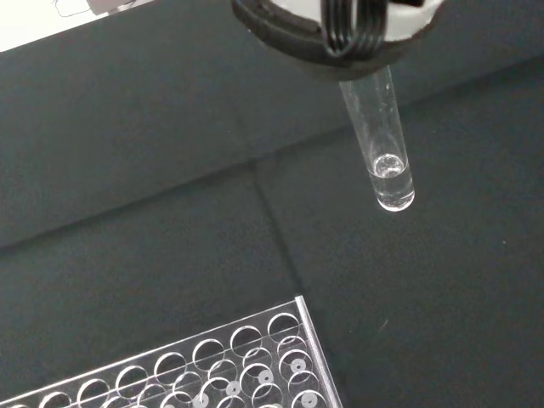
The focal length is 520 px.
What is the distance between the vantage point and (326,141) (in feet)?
1.641

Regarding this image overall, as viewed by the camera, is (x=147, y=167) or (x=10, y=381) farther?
(x=147, y=167)

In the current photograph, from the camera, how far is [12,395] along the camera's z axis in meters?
0.396

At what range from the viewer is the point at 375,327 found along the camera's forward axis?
381 mm

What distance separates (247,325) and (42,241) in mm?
222

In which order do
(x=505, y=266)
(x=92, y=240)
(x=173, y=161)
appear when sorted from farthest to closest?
(x=173, y=161) > (x=92, y=240) > (x=505, y=266)

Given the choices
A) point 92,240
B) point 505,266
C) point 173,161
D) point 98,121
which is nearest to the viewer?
point 505,266

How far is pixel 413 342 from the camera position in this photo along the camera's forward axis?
1.213ft

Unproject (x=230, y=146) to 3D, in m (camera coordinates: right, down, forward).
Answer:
(-0.044, -0.058, 0.518)

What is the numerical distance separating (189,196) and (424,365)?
0.253 meters

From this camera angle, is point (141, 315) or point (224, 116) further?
point (224, 116)

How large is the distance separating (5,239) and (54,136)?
5.27 inches

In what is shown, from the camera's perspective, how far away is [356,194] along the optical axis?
0.456m

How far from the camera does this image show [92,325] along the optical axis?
42.1 centimetres

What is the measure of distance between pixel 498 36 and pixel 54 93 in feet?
1.642

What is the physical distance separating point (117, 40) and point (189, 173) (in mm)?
267

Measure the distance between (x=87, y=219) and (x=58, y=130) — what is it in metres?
0.143

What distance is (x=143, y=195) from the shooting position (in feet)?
1.635

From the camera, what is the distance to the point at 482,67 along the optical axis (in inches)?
20.68

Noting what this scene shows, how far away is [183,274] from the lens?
436mm

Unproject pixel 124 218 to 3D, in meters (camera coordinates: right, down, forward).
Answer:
(-0.139, 0.013, 0.484)

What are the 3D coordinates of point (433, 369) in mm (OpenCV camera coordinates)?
(108, 112, 356)

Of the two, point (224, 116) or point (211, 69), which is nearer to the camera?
point (224, 116)
